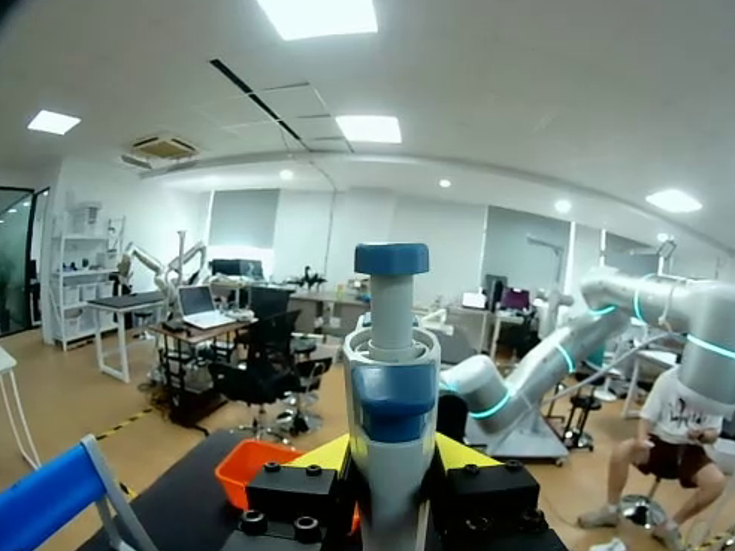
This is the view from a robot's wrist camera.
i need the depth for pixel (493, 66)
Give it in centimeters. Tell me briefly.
Judging by eye, pixel (493, 66) is 163 centimetres from the camera.
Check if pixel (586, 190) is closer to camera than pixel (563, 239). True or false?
True.
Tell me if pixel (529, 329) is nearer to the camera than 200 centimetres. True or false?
False.
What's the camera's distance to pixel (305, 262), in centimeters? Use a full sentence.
From where the picture was taken, pixel (305, 262) is about 545 centimetres away.
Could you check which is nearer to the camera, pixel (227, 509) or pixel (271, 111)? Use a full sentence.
In the comparison between pixel (227, 509) and pixel (271, 111), the closer to the camera is pixel (227, 509).
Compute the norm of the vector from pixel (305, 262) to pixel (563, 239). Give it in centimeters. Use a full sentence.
The actual distance between pixel (305, 262) and pixel (563, 239) is close to 458 centimetres.
